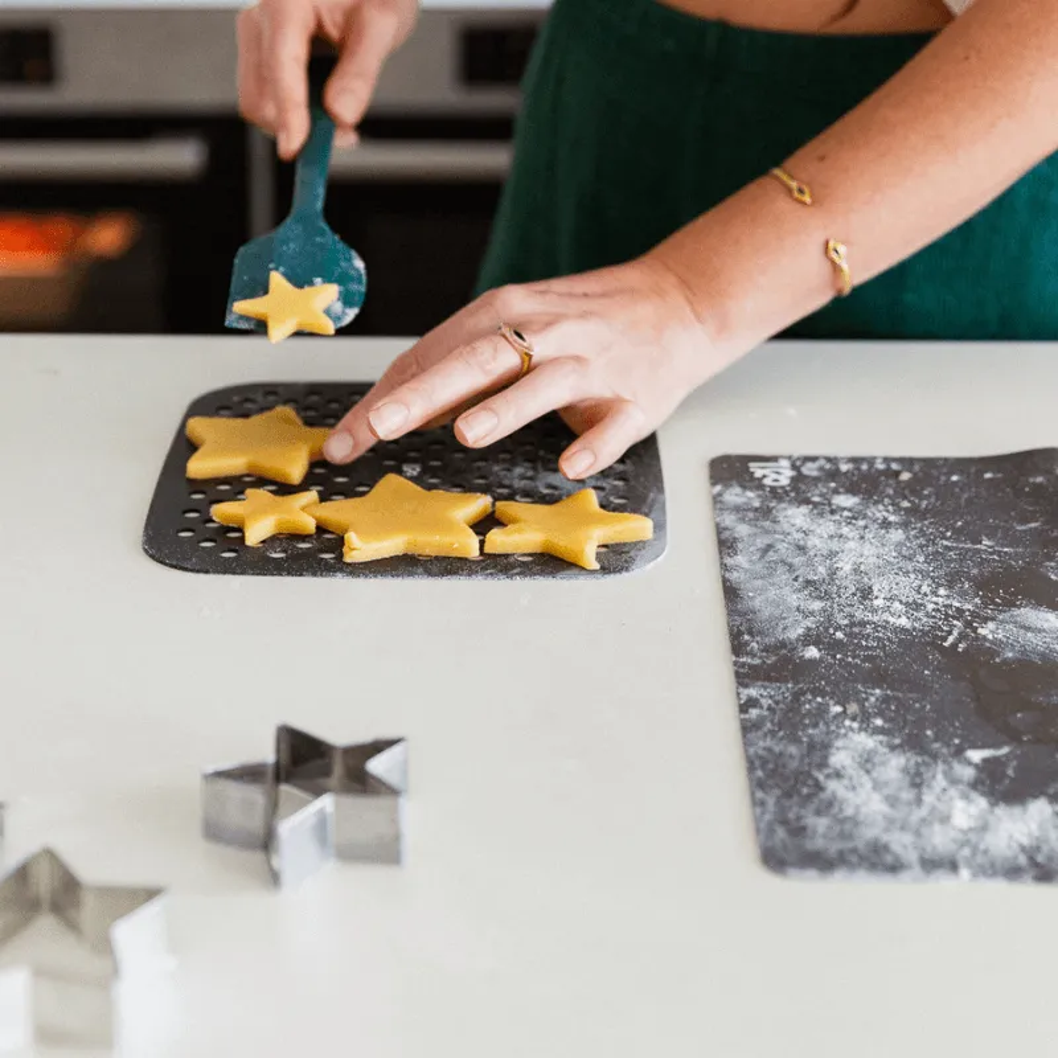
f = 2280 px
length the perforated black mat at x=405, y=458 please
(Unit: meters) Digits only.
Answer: 0.222
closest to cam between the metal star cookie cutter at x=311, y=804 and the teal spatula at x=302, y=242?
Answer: metal star cookie cutter
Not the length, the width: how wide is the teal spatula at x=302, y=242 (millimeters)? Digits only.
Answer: 54
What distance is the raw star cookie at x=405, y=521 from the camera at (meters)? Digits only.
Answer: 0.945
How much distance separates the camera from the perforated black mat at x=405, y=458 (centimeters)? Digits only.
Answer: 102.2
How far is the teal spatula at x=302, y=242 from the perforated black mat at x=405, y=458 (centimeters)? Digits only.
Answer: 12.2
